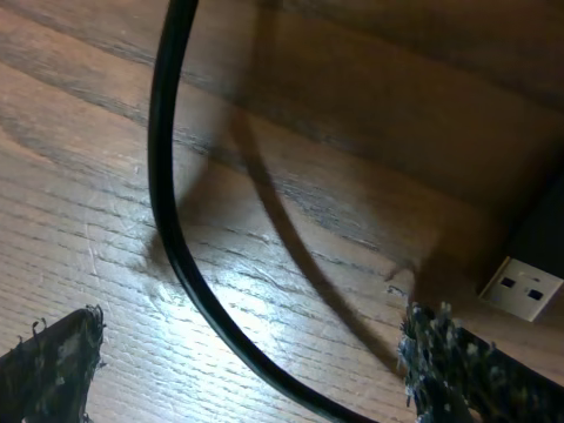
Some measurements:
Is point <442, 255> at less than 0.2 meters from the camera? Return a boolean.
true

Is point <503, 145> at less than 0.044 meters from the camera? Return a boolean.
false

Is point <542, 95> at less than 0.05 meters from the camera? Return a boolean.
false

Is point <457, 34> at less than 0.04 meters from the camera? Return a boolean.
false

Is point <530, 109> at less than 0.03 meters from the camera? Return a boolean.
false

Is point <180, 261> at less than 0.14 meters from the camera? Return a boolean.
true

